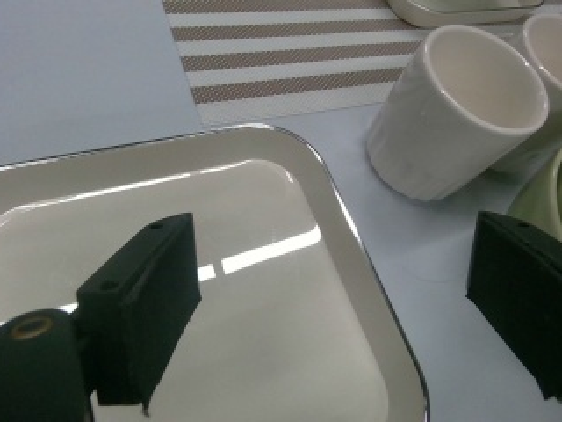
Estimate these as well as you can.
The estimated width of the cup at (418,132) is 2.2 inches.
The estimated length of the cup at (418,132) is 3.3 inches.
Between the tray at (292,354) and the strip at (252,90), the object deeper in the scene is the strip.
